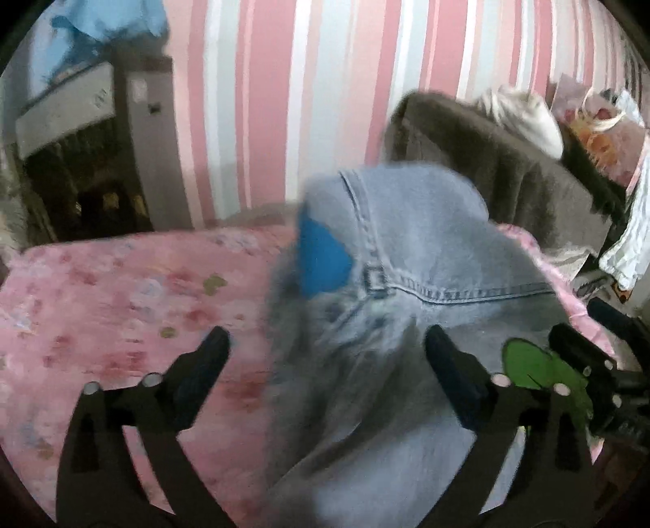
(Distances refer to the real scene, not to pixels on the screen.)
The direct distance between the point at [293, 143] and the point at [385, 383] works out to seven hundred twelve millimetres.
The nearer to the camera, of the point at [164, 91] and the point at [481, 156], is the point at [481, 156].
In this image, the depth of the point at [293, 143] is roughly six hundred seventy-six millimetres.
In this image, the depth of the point at [427, 103] is roughly five hundred five millimetres.
The distance separating the point at [481, 156] and the point at [141, 143] is roughly six hundred seventy-five millimetres.
The point at [141, 143] has a depth from the camera of three hundred eighty millimetres.
The straight-line distance between the point at [164, 91] and the point at [449, 211] is six hundred ninety millimetres.
